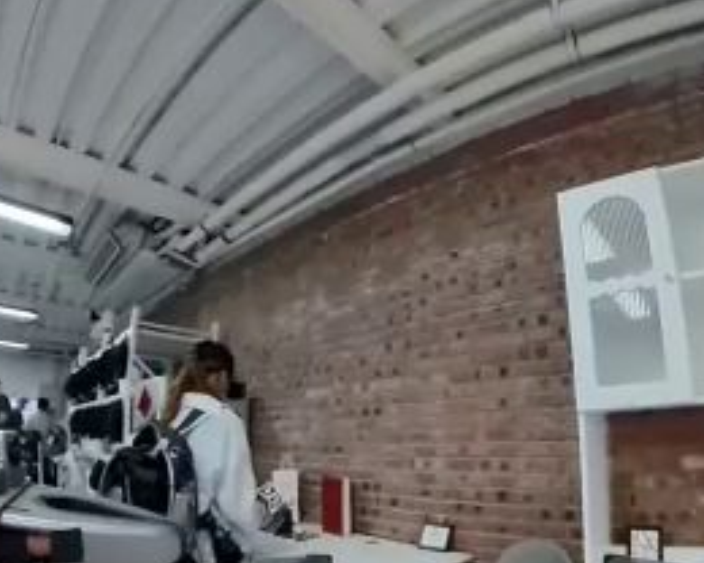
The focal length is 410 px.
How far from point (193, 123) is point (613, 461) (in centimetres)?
265.3

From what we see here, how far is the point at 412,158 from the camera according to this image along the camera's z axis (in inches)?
80.43

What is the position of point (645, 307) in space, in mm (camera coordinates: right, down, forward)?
(714, 40, 844)

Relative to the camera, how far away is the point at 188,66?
6.643 feet

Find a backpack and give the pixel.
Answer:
(174, 475)

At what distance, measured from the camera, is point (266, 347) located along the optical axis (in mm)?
2596

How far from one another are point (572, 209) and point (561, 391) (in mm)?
615

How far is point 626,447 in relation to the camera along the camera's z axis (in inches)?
39.61

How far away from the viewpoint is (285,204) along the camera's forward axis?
7.822 feet

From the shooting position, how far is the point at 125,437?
7.906ft

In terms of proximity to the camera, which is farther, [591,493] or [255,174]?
[255,174]

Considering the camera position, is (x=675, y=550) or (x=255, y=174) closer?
(x=675, y=550)

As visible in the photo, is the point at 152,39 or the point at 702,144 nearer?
the point at 702,144

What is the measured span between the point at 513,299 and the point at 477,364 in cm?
28.7

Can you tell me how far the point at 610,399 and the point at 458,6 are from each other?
166.2cm

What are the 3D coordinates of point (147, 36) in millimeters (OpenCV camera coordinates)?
(-975, -1128, 1830)

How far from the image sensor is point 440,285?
173.7cm

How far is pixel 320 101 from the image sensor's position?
86.89 inches
